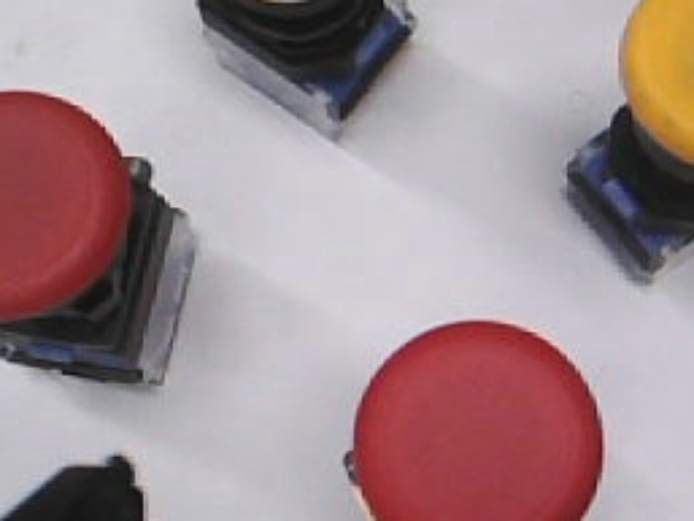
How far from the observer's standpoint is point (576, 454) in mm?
199

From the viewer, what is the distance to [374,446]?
0.202 metres

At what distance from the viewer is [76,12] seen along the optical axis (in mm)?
306

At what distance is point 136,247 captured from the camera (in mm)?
252

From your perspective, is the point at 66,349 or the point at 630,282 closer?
the point at 66,349

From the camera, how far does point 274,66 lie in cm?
27.2

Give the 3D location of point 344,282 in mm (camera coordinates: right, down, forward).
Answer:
(-1, 5, 286)

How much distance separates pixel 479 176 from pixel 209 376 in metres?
0.072

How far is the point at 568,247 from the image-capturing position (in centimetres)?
28.4

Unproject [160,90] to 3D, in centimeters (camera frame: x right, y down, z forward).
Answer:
(-4.1, -3.8, 30.0)

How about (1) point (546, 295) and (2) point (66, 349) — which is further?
(1) point (546, 295)

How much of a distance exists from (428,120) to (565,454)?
0.114 m

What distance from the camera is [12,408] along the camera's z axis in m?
0.284

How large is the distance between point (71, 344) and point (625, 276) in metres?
0.116

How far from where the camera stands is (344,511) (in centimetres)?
27.3

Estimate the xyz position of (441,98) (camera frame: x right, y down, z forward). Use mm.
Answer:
(21, -36, 295)

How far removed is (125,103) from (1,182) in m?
0.087

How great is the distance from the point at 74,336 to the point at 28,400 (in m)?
0.044

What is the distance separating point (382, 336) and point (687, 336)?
0.213 feet

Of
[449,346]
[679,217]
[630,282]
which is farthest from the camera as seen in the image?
[630,282]

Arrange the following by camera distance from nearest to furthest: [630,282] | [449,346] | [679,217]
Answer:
[449,346]
[679,217]
[630,282]

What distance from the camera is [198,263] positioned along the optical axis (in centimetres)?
28.9

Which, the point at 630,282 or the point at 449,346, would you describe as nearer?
the point at 449,346
